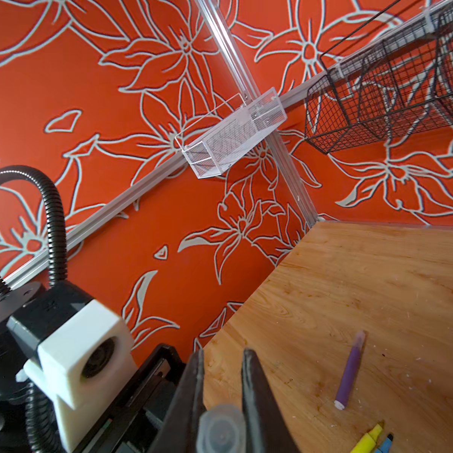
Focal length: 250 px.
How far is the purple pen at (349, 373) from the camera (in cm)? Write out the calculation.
Actual size ≈ 13.6 cm
Edge pixels: (338, 409), (363, 331)
Apparent size = √((363 − 338)² + (409 − 331)²) = 82 px
Distance from the camera = focal length × actual size / apparent size = 250 × 13.6 / 82 = 41.5 cm
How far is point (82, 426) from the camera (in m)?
0.139
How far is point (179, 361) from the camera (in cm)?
19.2
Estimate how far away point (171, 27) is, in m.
0.680
